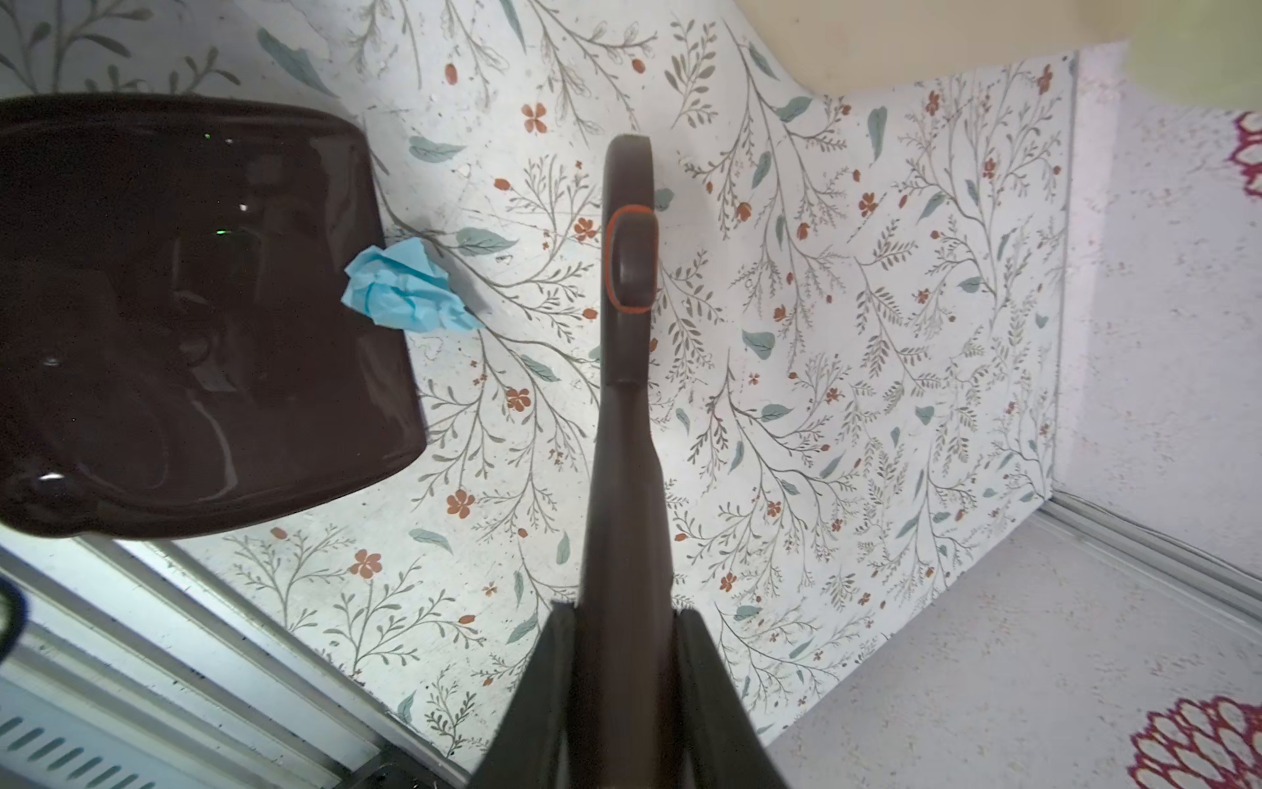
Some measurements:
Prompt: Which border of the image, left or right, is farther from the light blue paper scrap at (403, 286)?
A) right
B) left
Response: A)

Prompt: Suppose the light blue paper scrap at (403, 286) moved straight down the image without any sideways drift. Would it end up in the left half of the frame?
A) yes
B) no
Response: A)

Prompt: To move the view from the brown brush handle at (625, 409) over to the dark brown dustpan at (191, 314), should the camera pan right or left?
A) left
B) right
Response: A)

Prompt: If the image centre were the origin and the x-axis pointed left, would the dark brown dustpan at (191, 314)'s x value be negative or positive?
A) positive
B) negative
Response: A)

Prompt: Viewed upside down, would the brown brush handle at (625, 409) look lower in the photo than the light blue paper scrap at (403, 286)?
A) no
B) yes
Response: A)

